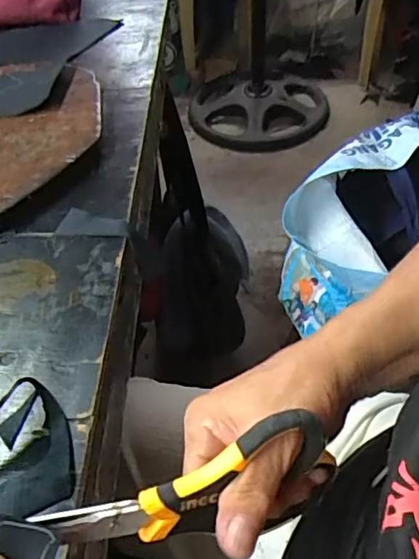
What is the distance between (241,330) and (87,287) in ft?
2.45

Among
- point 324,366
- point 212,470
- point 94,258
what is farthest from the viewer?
point 94,258

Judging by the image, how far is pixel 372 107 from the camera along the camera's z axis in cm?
184.7

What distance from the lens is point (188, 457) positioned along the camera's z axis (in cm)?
29.1

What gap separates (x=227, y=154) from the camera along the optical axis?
5.698ft

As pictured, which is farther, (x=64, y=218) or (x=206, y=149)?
(x=206, y=149)

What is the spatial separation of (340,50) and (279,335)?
1.25 m

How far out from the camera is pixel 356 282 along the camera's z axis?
48.2 centimetres

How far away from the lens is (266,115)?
181.8 cm

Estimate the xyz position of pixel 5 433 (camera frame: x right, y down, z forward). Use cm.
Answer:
(-12.4, 9.3, 33.0)

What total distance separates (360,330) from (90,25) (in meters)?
0.64

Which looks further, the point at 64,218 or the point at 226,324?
the point at 226,324

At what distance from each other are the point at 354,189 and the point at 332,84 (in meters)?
1.46

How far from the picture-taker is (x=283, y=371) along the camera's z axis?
0.29 m

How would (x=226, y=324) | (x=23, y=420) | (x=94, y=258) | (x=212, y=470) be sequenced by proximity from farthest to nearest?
1. (x=226, y=324)
2. (x=94, y=258)
3. (x=23, y=420)
4. (x=212, y=470)

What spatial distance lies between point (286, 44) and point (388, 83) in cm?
40.1

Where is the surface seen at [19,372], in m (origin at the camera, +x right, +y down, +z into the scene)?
(-0.127, 0.062, 0.364)

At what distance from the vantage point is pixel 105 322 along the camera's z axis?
0.38 m

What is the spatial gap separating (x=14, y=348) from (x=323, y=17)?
190.2 centimetres

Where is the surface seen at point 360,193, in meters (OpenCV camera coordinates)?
(0.176, -0.101, 0.647)

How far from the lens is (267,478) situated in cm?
26.0

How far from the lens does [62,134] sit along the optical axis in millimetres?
521

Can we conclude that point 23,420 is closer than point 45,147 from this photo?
Yes
